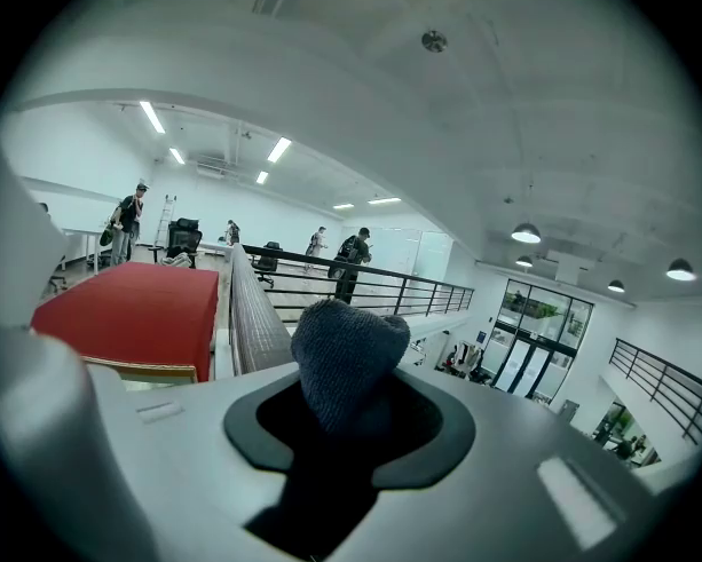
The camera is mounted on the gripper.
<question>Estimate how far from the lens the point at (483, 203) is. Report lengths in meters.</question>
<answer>3.251</answer>
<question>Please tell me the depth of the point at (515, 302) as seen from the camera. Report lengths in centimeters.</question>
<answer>439.9</answer>
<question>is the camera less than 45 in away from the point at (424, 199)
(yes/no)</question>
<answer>No.</answer>
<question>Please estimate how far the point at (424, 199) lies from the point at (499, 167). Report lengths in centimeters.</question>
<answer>163.6</answer>
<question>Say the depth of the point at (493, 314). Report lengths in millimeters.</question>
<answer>4867</answer>
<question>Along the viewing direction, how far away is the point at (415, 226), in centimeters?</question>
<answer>459.2</answer>
